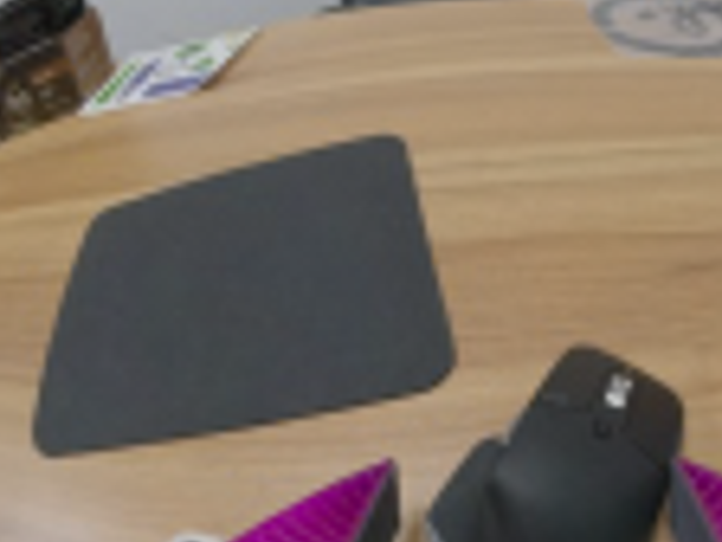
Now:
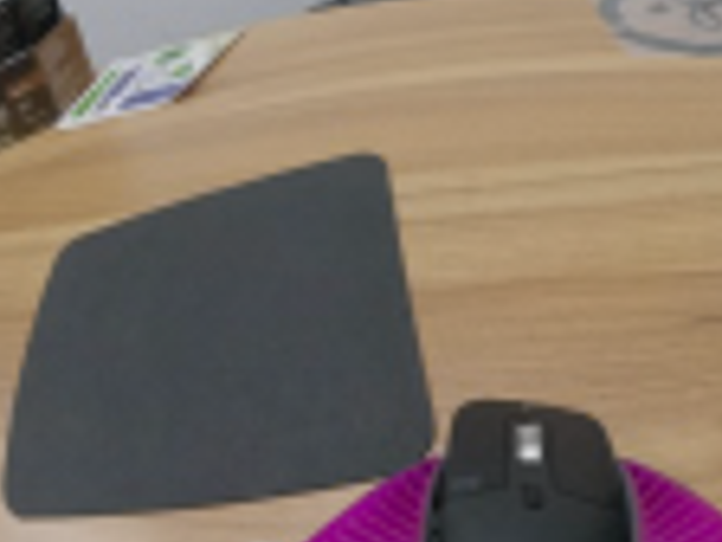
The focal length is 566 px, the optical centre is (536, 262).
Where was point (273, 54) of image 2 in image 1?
[292, 51]
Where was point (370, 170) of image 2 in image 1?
[391, 149]
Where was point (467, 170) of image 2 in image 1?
[477, 150]
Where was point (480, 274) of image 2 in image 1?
[491, 232]
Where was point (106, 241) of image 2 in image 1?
[140, 210]
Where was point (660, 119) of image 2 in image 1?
[646, 109]
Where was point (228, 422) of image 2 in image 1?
[268, 355]
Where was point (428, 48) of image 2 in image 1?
[438, 47]
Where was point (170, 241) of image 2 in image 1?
[206, 208]
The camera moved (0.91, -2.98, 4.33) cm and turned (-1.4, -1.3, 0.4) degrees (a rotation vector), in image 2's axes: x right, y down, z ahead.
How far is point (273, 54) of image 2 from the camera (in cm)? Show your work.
In image 1: (292, 51)
Lens distortion: too large to triangulate
Depth by eye ≈ 46.1 cm
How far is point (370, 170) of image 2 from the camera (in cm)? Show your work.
In image 1: (391, 149)
Lens distortion: small
Without the rotation = (391, 149) rotated by (1.4, 1.3, -0.4) degrees = (403, 136)
Parallax in y = 136 - 170 = -34 px
Pixels from centre = 136 - 262 = -126 px
Depth = (focal length × move down - pixels from centre × move ahead) / parallax = (566 × (-2.98) - (-126) × 4.33) / (-34) = (-1686.68 - (-545.58)) / (-34) = -1141.1 / (-34) = 33.6 cm
